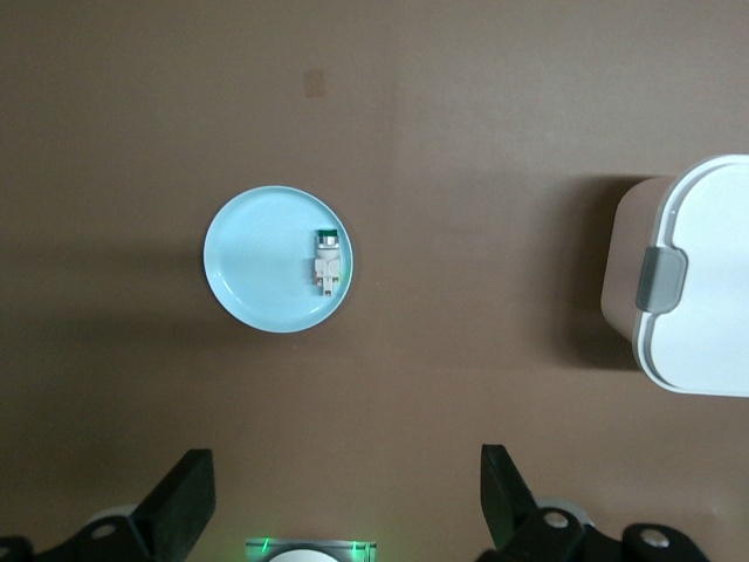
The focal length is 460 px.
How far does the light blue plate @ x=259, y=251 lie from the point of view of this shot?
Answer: I'd estimate 22.6 in.
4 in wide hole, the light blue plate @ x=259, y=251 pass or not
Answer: No.
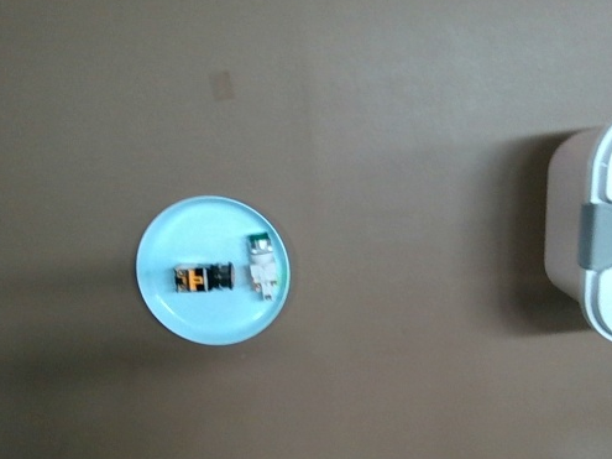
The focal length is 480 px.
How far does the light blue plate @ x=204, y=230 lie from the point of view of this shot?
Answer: I'd estimate 23.0 in.
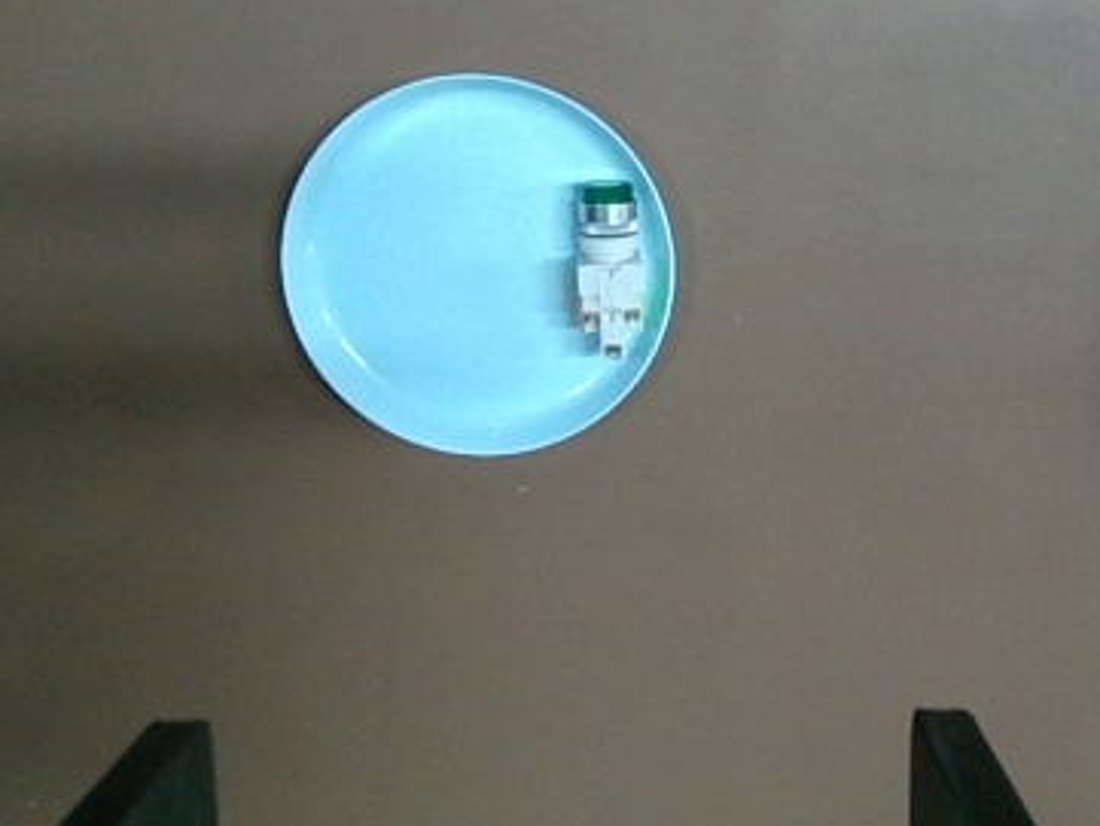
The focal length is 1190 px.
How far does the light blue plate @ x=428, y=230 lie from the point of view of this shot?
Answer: I'd estimate 22.3 in.
